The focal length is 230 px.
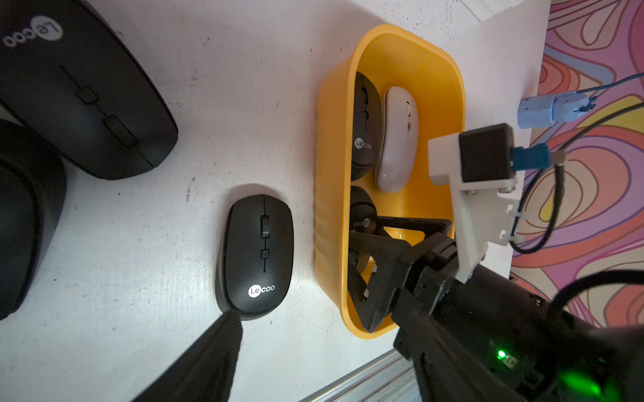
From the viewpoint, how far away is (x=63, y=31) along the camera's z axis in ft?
0.341

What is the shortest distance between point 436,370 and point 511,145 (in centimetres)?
12.9

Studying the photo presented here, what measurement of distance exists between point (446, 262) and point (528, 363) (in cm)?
6.3

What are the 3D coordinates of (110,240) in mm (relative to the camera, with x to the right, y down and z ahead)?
(-136, 26, 144)

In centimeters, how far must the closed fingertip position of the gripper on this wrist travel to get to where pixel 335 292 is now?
9.6

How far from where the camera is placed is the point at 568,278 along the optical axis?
546 mm

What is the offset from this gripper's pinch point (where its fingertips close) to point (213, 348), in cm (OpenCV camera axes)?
(-3.7, -0.3, -2.0)

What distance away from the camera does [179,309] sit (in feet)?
0.561

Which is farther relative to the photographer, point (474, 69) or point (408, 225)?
point (474, 69)

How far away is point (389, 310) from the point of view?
158mm

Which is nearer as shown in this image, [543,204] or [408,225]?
[408,225]

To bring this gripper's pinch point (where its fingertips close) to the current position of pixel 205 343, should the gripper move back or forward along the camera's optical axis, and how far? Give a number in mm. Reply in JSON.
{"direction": "back", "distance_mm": 21}

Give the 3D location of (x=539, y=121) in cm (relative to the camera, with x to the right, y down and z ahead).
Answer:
(44.9, -14.7, 46.4)

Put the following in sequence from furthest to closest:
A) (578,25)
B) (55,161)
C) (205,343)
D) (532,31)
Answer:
(578,25), (532,31), (55,161), (205,343)

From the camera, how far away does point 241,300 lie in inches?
6.54

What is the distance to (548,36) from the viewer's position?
0.571m

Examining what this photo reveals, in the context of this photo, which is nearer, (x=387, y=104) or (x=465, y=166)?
(x=465, y=166)

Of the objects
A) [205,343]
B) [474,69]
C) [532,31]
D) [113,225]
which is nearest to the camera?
[205,343]

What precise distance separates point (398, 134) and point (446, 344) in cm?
20.6

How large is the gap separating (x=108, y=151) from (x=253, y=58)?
0.115 m

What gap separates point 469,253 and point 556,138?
0.666 metres

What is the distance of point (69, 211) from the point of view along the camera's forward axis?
0.433 feet

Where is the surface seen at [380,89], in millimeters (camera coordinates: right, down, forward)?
(66, -113, 252)

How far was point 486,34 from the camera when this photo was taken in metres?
0.371

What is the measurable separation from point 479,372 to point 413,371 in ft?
1.281

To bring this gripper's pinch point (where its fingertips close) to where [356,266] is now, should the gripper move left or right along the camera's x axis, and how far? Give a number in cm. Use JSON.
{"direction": "right", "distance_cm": 3.0}

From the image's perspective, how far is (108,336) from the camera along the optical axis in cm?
14.9
